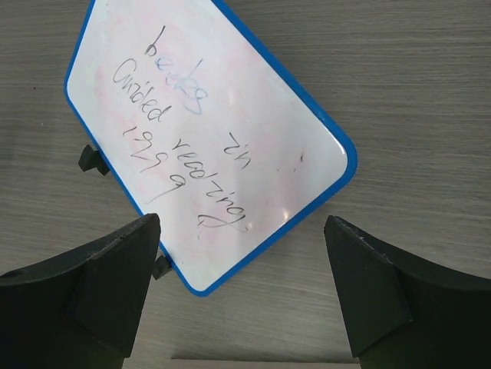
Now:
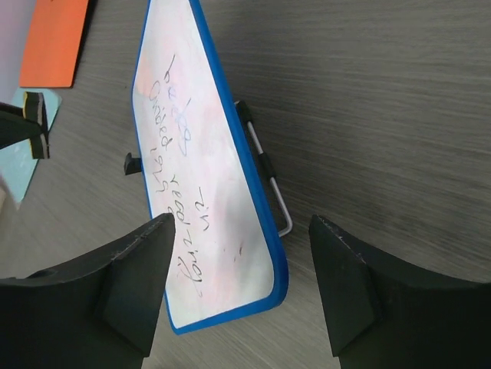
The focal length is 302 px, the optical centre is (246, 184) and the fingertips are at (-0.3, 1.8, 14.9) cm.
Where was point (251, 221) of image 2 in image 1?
[311, 128]
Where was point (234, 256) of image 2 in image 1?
[293, 167]
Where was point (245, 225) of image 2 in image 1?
[305, 134]
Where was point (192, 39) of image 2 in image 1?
[194, 4]
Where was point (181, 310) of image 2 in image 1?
[209, 267]
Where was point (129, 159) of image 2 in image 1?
[89, 152]
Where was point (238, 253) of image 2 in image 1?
[299, 161]
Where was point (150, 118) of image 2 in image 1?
[119, 100]
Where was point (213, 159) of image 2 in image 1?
[249, 100]
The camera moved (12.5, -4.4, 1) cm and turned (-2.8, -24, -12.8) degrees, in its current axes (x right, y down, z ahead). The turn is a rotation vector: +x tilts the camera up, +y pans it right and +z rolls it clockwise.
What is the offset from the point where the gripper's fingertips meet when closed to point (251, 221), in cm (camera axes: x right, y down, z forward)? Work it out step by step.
Match in image 1: (311, 128)
Lens distortion: small
With the camera's turn undone = (311, 128) rotated by (2.8, 24, 12.8) degrees = (484, 134)
Disparity in x = 484 - 251 = 233 px
Pixels from centre = 484 - 246 = 238 px
Depth = (focal length × move right - pixels from centre × move ahead) / disparity = (302 × 12.5 - 238 × 1) / 233 = (3775 - 238) / 233 = 3537 / 233 = 15.2 cm
Right of the camera = (x - centre x) × depth / focal length = (251 - 246) × 15.2 / 302 = 0.3 cm
Down from the camera = (y - centre y) × depth / focal length = (221 - 184) × 15.2 / 302 = 1.9 cm
Offset = (right, down, depth) - fingertips = (0.3, 1.9, 15.2) - (-0.3, 1.8, 14.9) = (0.6, 0.1, 0.3) cm
Would closing now pinch that exact spot? yes
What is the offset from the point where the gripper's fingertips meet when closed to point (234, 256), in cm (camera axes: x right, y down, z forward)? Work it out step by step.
Match in image 1: (293, 167)
Lens distortion: small
With the camera's turn undone = (293, 167) rotated by (2.8, 24, 12.8) degrees = (445, 177)
Disparity in x = 445 - 234 = 211 px
Pixels from centre = 445 - 246 = 199 px
Depth = (focal length × move right - pixels from centre × move ahead) / disparity = (302 × 12.5 - 199 × 1) / 211 = (3775 - 199) / 211 = 3576 / 211 = 16.9 cm
Right of the camera = (x - centre x) × depth / focal length = (234 - 246) × 16.9 / 302 = -0.7 cm
Down from the camera = (y - centre y) × depth / focal length = (256 - 184) × 16.9 / 302 = 4.0 cm
Offset = (right, down, depth) - fingertips = (-0.7, 4.0, 16.9) - (-0.3, 1.8, 14.9) = (-0.4, 2.2, 2.0) cm
Would closing now pinch that exact spot? no
